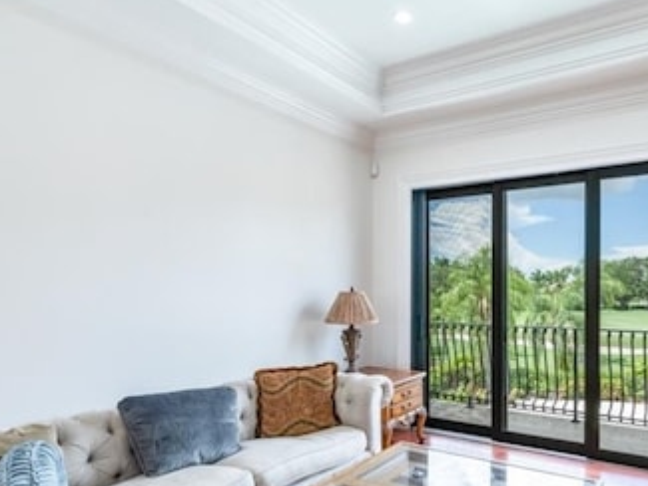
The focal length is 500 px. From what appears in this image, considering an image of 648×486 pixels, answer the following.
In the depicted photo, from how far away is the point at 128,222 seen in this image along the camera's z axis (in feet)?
10.3

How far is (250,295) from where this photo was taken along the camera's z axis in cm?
370

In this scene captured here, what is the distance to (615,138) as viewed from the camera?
320cm

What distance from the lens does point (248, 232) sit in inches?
146

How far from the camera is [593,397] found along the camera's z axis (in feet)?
10.6

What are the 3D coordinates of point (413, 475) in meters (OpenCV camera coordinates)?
(0.42, 1.09, 2.19)

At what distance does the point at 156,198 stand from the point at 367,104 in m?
1.73

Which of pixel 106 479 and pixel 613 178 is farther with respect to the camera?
pixel 613 178

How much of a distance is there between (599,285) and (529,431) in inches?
52.2

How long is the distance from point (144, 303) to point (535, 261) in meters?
2.73

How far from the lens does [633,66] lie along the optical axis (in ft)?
9.49

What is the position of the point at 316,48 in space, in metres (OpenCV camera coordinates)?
(0.01, -1.29, 3.61)

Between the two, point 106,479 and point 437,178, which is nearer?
point 106,479

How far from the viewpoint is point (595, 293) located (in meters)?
3.29

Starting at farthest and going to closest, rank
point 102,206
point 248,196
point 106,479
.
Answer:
point 248,196, point 102,206, point 106,479

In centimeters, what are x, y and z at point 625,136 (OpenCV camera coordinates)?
(210, -75, 315)

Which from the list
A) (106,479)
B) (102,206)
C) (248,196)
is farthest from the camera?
(248,196)

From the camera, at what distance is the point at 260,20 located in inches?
128

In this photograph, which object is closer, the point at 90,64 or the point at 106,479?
the point at 106,479

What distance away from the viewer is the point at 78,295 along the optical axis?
2.93 metres

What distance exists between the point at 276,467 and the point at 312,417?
2.03 ft

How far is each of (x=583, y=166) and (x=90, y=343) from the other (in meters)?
3.28

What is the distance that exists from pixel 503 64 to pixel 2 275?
3.14 metres
